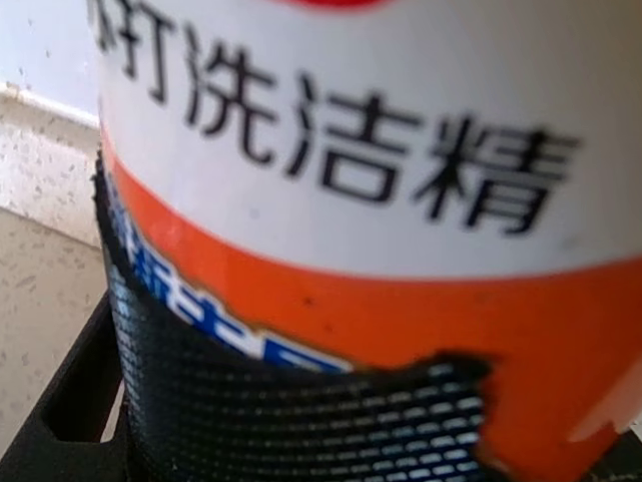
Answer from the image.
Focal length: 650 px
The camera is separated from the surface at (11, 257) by 21.8 centimetres.
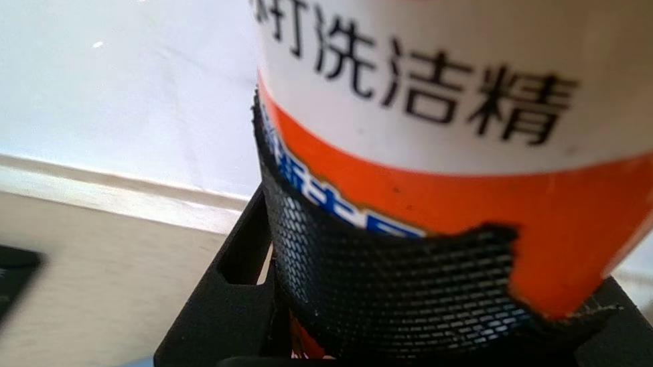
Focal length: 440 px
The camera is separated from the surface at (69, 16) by 29.3 centimetres.
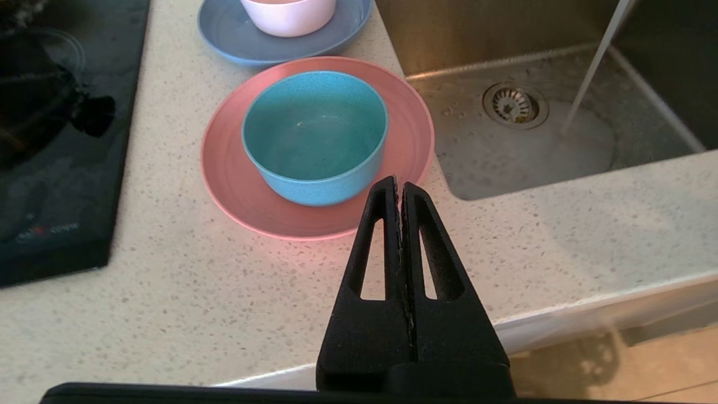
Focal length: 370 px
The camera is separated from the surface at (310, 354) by 25.2 centimetres.
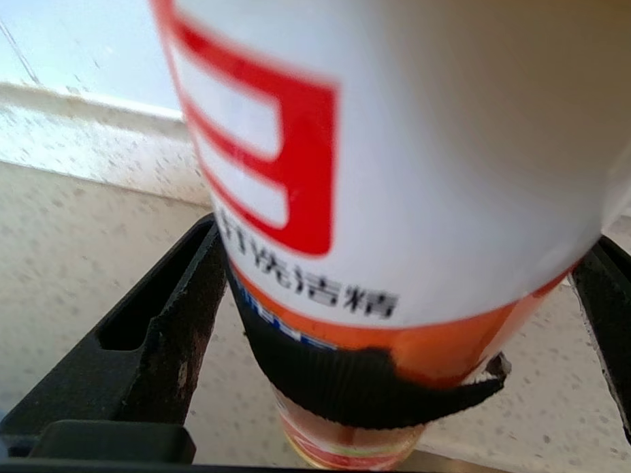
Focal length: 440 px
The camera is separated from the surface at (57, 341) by 19.2 centimetres.
